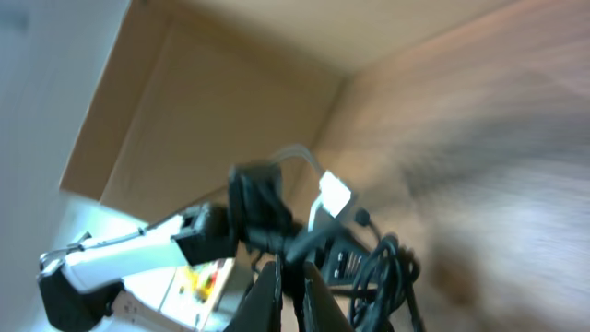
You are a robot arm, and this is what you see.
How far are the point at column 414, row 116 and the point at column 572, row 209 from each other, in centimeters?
around 31.3 cm

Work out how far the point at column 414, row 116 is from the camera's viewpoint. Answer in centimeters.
around 53.8 cm

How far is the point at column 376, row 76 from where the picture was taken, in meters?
around 0.793 m

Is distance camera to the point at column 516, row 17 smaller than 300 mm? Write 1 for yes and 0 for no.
0

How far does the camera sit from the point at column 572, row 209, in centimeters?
around 25.2 cm

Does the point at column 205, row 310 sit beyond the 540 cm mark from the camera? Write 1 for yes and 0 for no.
0

